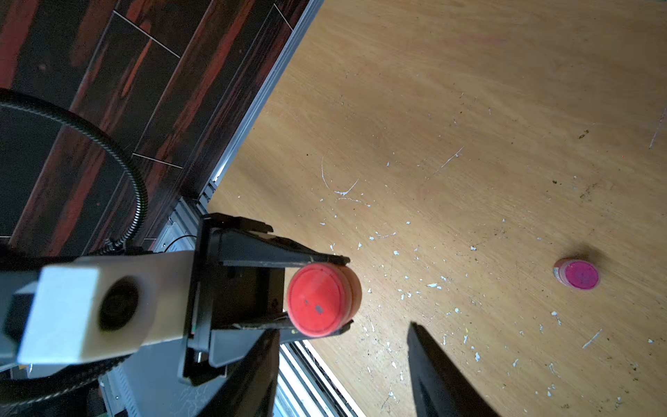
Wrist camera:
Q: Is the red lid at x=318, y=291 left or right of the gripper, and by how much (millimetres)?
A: left 10 millimetres
